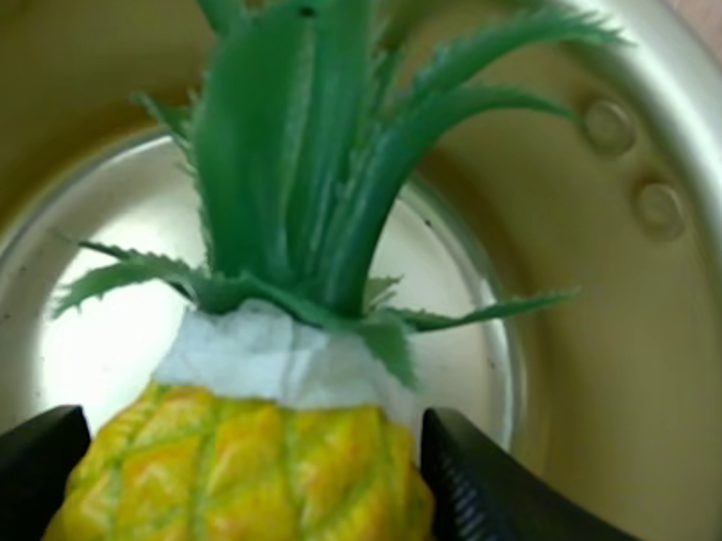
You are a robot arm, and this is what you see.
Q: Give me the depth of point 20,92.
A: About 12.2 centimetres from the camera.
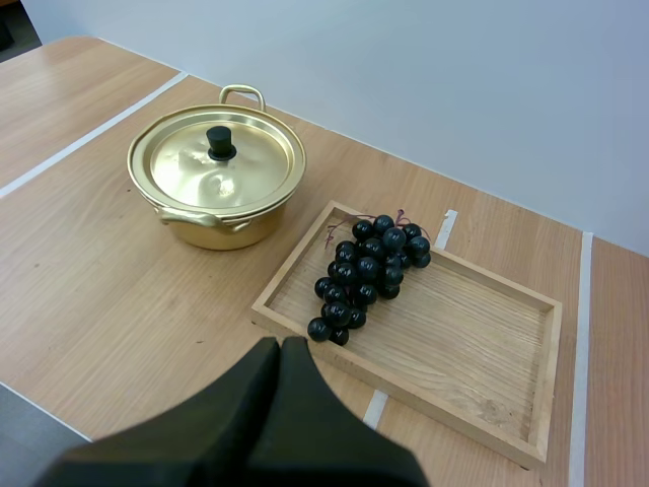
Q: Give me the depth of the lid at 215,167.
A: About 37.2 centimetres from the camera.
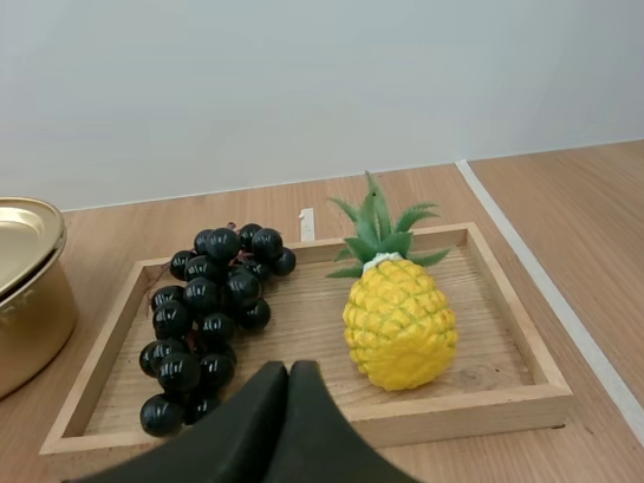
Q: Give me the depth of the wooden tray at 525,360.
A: About 24.5 centimetres from the camera.
